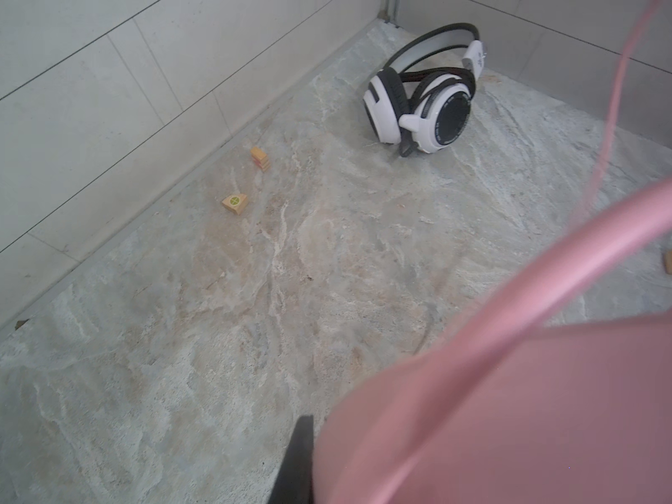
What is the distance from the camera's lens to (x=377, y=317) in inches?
14.73

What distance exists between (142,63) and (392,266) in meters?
0.424

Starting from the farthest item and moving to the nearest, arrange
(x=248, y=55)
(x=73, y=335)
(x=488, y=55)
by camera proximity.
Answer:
(x=488, y=55), (x=248, y=55), (x=73, y=335)

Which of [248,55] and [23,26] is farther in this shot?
[248,55]

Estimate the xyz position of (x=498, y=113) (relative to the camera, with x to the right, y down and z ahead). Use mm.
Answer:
(279, -222, 527)

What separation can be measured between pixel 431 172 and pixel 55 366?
0.610 meters

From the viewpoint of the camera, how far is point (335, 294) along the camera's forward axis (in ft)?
1.272

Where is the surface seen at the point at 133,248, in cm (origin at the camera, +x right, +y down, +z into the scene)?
(-32.0, -0.5, 42.1)

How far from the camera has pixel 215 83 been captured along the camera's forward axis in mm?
465

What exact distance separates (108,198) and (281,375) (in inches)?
14.72

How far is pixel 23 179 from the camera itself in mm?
328

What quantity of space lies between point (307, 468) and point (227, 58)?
0.546 m

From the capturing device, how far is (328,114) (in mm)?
536

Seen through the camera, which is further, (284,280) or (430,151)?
(430,151)

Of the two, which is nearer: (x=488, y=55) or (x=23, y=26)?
(x=23, y=26)

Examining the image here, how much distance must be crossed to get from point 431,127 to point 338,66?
28.2 cm

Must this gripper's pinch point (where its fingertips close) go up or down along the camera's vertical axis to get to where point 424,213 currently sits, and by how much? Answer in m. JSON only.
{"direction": "up", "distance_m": 0.107}

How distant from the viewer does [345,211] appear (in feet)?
1.460

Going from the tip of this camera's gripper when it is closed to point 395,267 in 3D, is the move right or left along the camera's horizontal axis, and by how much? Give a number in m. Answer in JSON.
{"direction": "right", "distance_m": 0.091}

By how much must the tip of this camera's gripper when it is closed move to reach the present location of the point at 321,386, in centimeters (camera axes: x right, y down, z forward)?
(-1.0, 9.9, 24.7)

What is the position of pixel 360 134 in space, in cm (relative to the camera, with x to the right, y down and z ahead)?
(4.0, -19.2, 51.4)

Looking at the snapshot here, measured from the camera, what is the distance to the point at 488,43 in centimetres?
61.8

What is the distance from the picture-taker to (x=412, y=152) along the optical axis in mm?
493

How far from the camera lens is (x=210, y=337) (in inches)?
14.25

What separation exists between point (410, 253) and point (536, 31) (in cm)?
47.3

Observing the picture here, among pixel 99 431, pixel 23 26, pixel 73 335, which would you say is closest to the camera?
pixel 23 26

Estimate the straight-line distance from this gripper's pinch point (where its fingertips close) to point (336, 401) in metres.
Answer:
0.265
